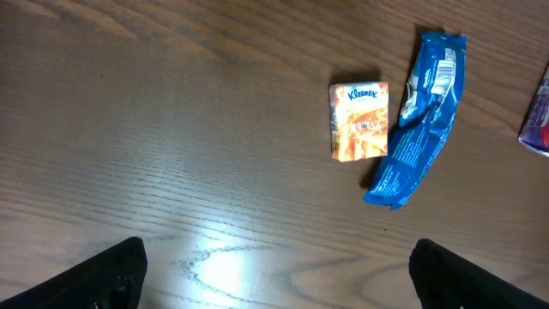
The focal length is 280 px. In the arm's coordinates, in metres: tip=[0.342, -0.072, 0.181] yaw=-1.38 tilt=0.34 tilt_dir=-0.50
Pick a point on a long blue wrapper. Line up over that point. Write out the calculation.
Long blue wrapper: at (435, 82)
Where the gripper would land: (234, 151)
Gap right in the image: about 0.193 m
Gap up in the image: about 0.069 m
Image right, in the arm's axes = (cos(yaw), sin(yaw)) = (cos(-1.38), sin(-1.38)) = (0.190, -0.982)
Image up, in the arm's axes = (-sin(yaw), cos(yaw)) = (0.982, 0.190)
Move = gap right * image right + gap up * image up = 0.193 * (0.190, -0.982) + 0.069 * (0.982, 0.190) = (0.104, -0.176) m
Goal = tip + move = (0.342, -0.072) + (0.104, -0.176) = (0.446, -0.248) m
Distance to move = sqrt(0.104^2 + (-0.176)^2) = 0.204 m
Lined up before the move (within 0.02 m)? 0.204 >= 0.02, so no
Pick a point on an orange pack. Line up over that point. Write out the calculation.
Orange pack: at (358, 99)
Where the gripper would land: (234, 151)
Gap right in the image: about 0.114 m
Gap up in the image: about 0.051 m
Image right, in the arm's axes = (cos(yaw), sin(yaw)) = (cos(-1.38), sin(-1.38)) = (0.190, -0.982)
Image up, in the arm's axes = (-sin(yaw), cos(yaw)) = (0.982, 0.190)
Move = gap right * image right + gap up * image up = 0.114 * (0.190, -0.982) + 0.051 * (0.982, 0.190) = (0.072, -0.102) m
Goal = tip + move = (0.342, -0.072) + (0.072, -0.102) = (0.414, -0.174) m
Distance to move = sqrt(0.072^2 + (-0.102)^2) = 0.125 m
Lined up before the move (within 0.02 m)? 0.125 >= 0.02, so no
